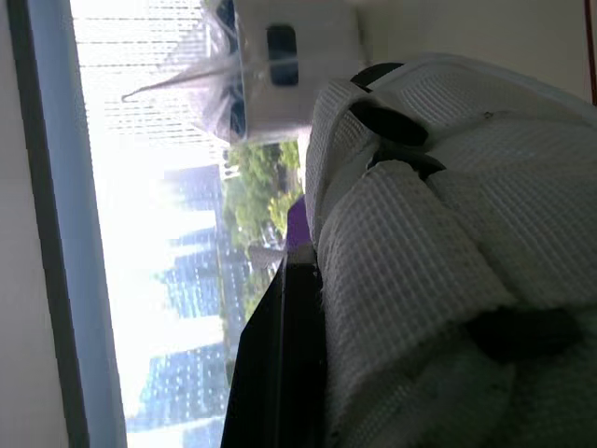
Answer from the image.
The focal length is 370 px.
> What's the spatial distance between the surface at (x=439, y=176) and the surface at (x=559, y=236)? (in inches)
About 0.9 inches
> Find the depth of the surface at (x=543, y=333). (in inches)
About 2.2 inches
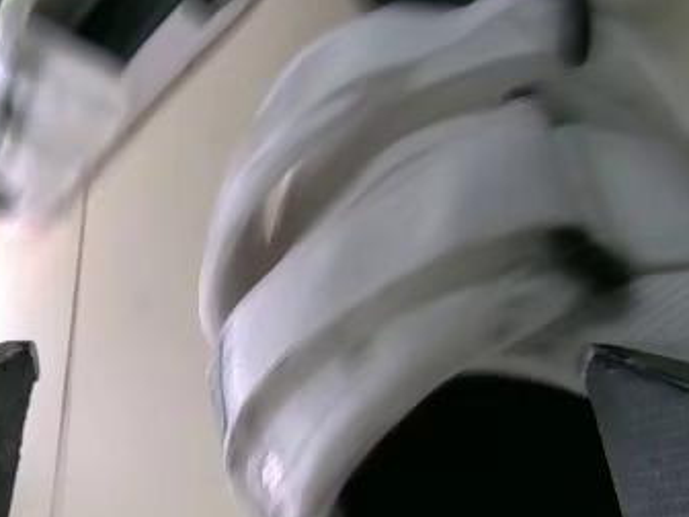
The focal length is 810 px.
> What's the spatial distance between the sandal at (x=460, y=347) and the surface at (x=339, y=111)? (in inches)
About 1.8 inches
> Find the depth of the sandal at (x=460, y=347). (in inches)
About 4.3 inches
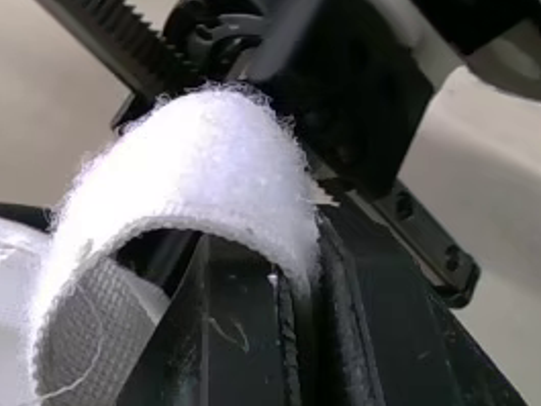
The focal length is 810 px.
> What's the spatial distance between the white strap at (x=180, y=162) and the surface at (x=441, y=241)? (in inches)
About 4.3 inches
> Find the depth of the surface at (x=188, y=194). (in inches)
About 3.1 inches
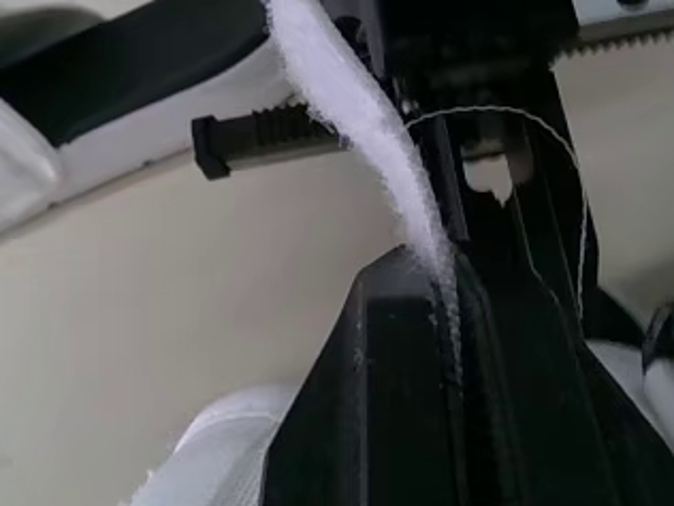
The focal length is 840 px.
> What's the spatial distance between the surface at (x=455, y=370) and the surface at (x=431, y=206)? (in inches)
About 0.7 inches
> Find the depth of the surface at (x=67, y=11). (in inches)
About 14.6 inches
